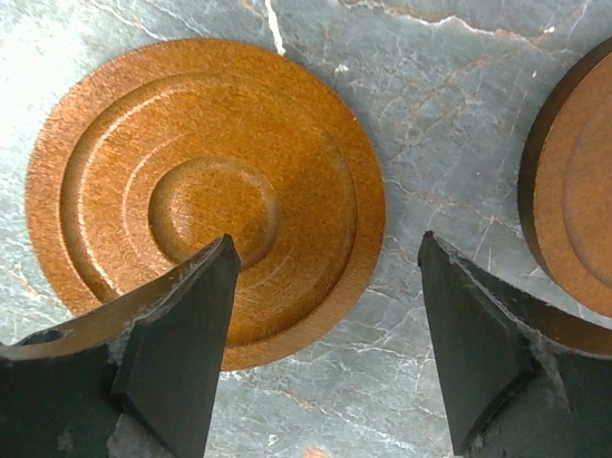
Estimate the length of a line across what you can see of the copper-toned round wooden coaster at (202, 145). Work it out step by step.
True size ≈ 10.7 cm
Opposite edges: (41, 133), (376, 259)
Size in the image = sqrt((376 - 41)^2 + (259 - 133)^2) = 358 px
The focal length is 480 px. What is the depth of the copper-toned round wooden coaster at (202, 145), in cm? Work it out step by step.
Distance = focal length * true size / size in the image = 480 * 10.7 / 358 = 14.3 cm
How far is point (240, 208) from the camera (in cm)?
15.5
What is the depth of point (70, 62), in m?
0.144
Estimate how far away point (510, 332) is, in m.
0.077
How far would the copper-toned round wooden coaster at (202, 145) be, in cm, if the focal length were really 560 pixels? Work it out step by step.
Distance = focal length * true size / size in the image = 560 * 10.7 / 358 = 16.7 cm
